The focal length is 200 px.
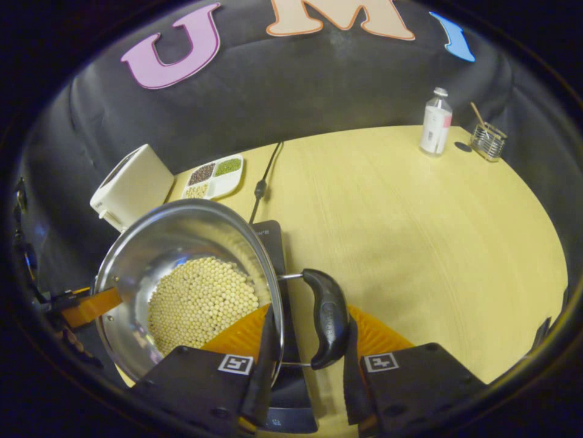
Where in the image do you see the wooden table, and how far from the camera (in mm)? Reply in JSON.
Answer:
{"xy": [431, 243], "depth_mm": 238}

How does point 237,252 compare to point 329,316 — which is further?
point 237,252

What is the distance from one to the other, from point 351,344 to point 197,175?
0.511 m

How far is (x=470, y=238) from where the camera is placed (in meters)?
0.219

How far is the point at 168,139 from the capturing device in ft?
1.358

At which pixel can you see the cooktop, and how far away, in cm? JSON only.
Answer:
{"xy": [273, 237], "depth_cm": 23.9}

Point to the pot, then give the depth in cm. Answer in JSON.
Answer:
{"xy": [182, 237], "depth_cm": 22.2}

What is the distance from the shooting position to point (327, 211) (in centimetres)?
32.3

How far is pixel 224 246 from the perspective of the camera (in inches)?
8.13

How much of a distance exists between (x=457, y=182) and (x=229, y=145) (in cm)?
57.1

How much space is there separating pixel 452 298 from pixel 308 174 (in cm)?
36.5

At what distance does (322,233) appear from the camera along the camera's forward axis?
0.297m

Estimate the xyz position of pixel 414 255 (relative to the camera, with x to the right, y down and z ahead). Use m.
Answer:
(0.176, 0.059, 0.235)

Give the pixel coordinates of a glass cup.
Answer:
(487, 141)

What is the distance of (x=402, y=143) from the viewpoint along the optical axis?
402 millimetres

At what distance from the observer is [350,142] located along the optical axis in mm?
439

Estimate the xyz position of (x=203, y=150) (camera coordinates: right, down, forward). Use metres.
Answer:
(-0.251, -0.218, 0.479)

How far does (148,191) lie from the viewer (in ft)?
1.195

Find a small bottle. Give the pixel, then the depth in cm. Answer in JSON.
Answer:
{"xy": [436, 129], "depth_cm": 28.9}

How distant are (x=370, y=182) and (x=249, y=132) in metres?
0.339

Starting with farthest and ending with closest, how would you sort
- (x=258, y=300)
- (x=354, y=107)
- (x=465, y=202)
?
(x=354, y=107) → (x=465, y=202) → (x=258, y=300)

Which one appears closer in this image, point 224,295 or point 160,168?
point 224,295
